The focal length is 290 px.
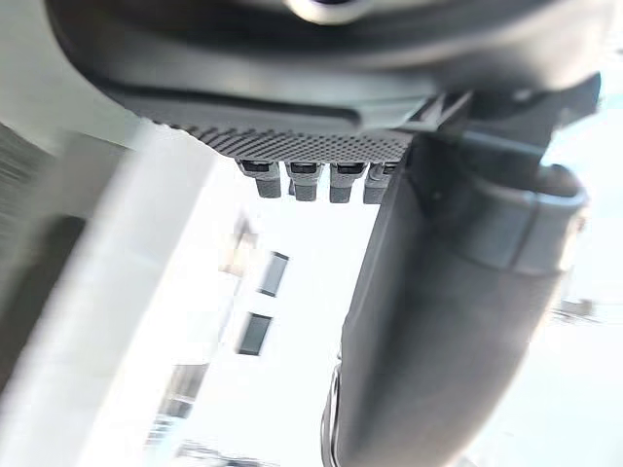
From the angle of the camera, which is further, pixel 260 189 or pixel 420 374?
pixel 260 189

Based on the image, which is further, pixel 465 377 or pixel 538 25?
pixel 465 377

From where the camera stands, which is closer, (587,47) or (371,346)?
(587,47)

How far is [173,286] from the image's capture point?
188mm

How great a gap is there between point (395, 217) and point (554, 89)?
0.098ft

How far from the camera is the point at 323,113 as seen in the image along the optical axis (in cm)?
4.9

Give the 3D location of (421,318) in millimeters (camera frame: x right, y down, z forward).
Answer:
(18, 13, 53)

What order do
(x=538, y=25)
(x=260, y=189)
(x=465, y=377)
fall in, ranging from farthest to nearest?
(x=260, y=189), (x=465, y=377), (x=538, y=25)

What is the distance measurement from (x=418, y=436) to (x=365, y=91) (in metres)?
0.071

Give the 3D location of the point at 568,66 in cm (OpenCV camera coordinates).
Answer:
(3.4, -2.5, 3.9)

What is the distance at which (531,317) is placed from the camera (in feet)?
0.162

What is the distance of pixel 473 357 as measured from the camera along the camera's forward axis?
5.4 centimetres

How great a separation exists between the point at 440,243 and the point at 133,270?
0.197m

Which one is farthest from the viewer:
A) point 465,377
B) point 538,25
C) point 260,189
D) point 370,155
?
point 260,189

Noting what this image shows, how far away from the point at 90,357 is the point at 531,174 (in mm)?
229

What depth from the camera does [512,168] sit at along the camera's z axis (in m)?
0.044

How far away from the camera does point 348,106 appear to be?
1.88 inches

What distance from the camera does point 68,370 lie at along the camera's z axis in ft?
0.564

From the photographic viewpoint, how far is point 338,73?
0.140 ft

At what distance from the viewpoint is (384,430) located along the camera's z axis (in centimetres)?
6.6

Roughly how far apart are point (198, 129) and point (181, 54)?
2.4cm

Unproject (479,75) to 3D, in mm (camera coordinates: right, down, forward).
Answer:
(22, -25, 42)

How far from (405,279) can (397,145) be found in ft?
0.114
